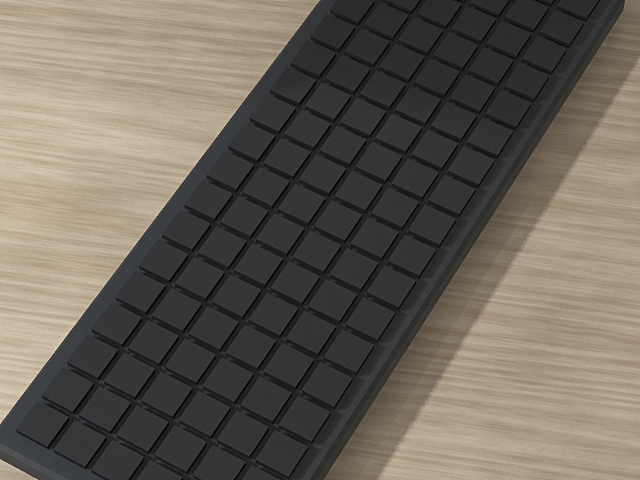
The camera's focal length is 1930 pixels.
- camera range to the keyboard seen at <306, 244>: 0.864 metres.
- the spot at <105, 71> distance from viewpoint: 0.942 metres.
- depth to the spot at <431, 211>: 0.873 metres.
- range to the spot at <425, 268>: 0.859 metres.
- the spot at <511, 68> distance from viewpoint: 0.923 metres.
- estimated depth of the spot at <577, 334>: 0.856 metres.
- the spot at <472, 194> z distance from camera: 0.879 metres.
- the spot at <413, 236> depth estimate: 0.869 metres.
